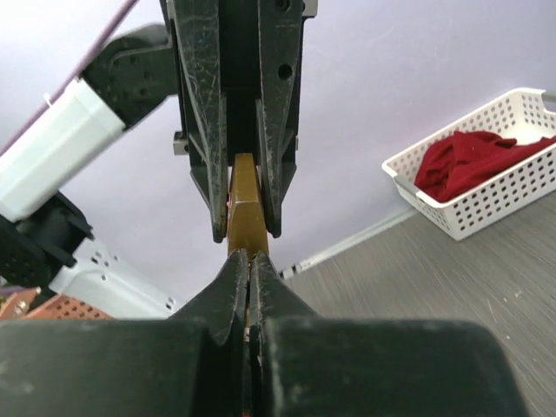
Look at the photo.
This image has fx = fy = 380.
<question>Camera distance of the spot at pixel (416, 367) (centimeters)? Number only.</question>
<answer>3.2</answer>
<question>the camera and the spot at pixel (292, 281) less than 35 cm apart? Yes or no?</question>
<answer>No</answer>
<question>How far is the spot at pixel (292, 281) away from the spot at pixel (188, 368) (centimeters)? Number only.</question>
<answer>70.8</answer>
